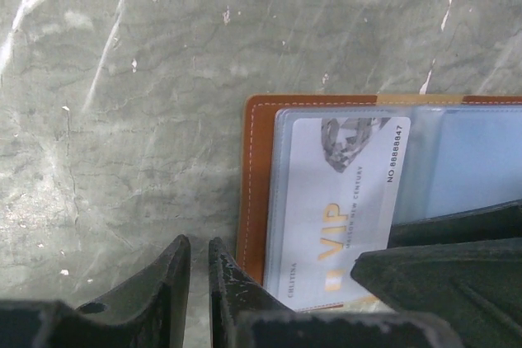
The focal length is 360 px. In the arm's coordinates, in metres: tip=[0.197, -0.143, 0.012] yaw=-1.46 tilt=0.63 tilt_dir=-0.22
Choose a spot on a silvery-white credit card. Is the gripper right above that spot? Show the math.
Silvery-white credit card: at (339, 148)
Going straight down, the gripper lands at: (195, 234)
Offset right in the image ≈ 0.057 m
Offset up in the image ≈ 0.039 m
Image right, in the arm's axes = (cos(yaw), sin(yaw)) = (cos(-1.46), sin(-1.46)) = (0.111, -0.994)
Image up, in the arm's axes = (-sin(yaw), cos(yaw)) = (0.994, 0.111)
Move = offset right * image right + offset up * image up = 0.057 * (0.111, -0.994) + 0.039 * (0.994, 0.111) = (0.045, -0.052) m
New position = tip + move = (0.197, -0.143) + (0.045, -0.052) = (0.242, -0.195) m
Distance to move = sqrt(0.045^2 + (-0.052)^2) = 0.069 m
Lined up (within 0.02 m)? 0.069 >= 0.02, so no
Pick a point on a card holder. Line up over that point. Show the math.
Card holder: at (509, 125)
Going straight down, the gripper lands at: (195, 234)
Offset right in the image ≈ 0.142 m
Offset up in the image ≈ 0.048 m
Image right, in the arm's axes = (cos(yaw), sin(yaw)) = (cos(-1.46), sin(-1.46)) = (0.111, -0.994)
Image up, in the arm's axes = (-sin(yaw), cos(yaw)) = (0.994, 0.111)
Move = offset right * image right + offset up * image up = 0.142 * (0.111, -0.994) + 0.048 * (0.994, 0.111) = (0.063, -0.136) m
New position = tip + move = (0.197, -0.143) + (0.063, -0.136) = (0.260, -0.279) m
Distance to move = sqrt(0.063^2 + (-0.136)^2) = 0.150 m
Lined up to begin with (within 0.02 m)? 0.150 >= 0.02, so no
